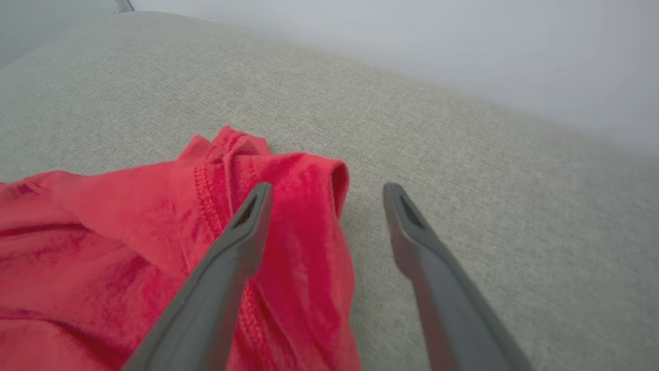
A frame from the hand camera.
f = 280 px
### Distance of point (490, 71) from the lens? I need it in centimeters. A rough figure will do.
36 cm

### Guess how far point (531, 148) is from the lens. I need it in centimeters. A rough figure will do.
21 cm

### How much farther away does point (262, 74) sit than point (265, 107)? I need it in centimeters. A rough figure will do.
4 cm

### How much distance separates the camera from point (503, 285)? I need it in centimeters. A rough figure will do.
15 cm

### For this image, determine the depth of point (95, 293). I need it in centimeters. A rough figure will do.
13 cm

